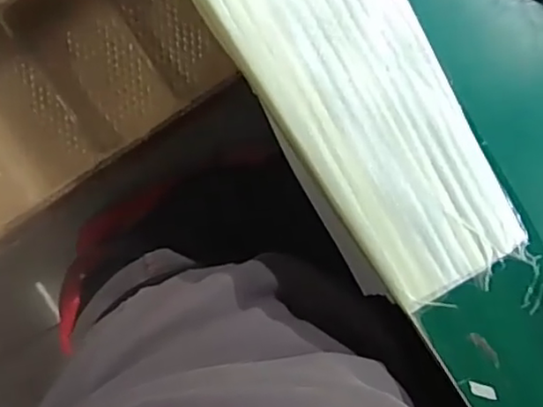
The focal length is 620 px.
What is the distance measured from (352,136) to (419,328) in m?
0.115

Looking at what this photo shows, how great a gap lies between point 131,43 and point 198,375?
372 mm

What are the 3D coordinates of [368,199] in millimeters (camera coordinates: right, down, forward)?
(52, -2, 343)

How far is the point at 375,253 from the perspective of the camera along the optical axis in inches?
13.66

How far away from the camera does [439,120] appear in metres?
0.342

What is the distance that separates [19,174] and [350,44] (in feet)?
1.156

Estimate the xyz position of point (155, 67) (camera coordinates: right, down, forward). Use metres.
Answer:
(-0.105, -0.122, 0.562)

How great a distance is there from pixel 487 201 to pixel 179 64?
320 millimetres

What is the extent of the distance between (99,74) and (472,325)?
15.10 inches

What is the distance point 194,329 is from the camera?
37.8 cm

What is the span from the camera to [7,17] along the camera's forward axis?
1.638 feet

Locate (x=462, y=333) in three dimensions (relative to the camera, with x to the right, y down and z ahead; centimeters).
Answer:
(10.8, 7.4, 35.6)

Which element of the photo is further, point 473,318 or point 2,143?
point 2,143

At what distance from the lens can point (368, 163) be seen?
0.342m

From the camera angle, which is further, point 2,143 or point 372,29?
point 2,143

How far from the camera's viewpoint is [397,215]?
34.5 centimetres

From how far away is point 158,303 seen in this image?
1.285 ft

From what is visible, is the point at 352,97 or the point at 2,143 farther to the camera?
the point at 2,143

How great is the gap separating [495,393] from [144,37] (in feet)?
1.332

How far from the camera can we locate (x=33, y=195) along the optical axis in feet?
1.840

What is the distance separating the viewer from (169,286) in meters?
0.405
